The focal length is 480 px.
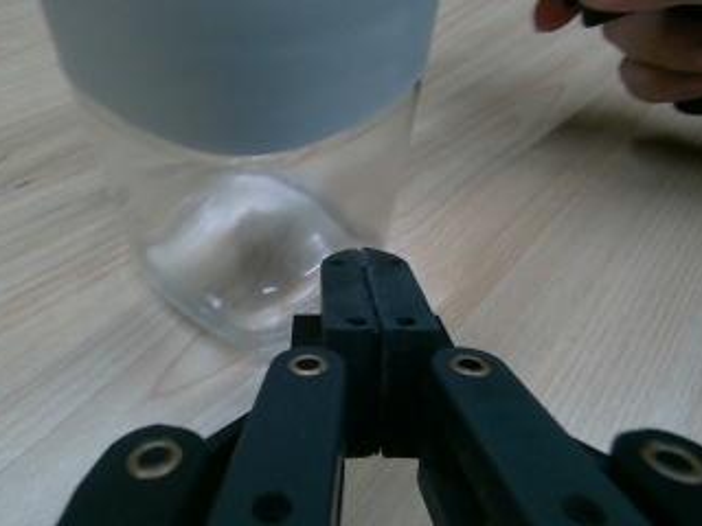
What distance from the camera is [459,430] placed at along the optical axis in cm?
6.3

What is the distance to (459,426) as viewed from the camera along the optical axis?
6.3 cm

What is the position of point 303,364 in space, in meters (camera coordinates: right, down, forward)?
(-0.007, 0.016, 0.074)

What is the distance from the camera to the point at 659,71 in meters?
0.226

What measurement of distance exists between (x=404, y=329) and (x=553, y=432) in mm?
28

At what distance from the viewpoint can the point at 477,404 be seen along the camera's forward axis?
0.212 feet

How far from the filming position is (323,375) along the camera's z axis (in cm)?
7.0

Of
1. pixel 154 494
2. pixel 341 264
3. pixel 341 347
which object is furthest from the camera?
pixel 341 264

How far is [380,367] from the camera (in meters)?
0.082

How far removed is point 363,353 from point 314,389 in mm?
17

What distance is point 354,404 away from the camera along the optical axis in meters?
0.083

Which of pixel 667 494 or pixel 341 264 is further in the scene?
pixel 341 264

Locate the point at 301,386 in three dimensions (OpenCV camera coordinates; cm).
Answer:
(-0.7, 1.7, 6.7)

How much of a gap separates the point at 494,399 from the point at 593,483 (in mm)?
16

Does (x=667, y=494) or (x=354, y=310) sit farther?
(x=354, y=310)

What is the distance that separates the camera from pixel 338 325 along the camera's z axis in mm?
81

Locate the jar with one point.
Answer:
(255, 154)

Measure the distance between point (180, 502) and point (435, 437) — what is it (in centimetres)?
4.2
